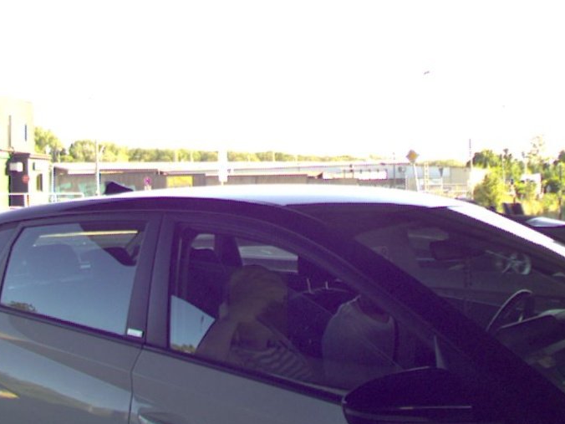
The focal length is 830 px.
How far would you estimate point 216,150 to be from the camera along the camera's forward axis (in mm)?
23014

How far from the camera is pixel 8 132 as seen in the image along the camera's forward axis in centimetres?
5300

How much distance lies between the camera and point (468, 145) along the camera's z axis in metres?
38.5

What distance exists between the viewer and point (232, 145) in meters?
24.1

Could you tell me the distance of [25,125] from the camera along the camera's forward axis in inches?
2170

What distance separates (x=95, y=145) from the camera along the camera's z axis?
76.8 meters

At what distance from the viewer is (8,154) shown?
174 ft
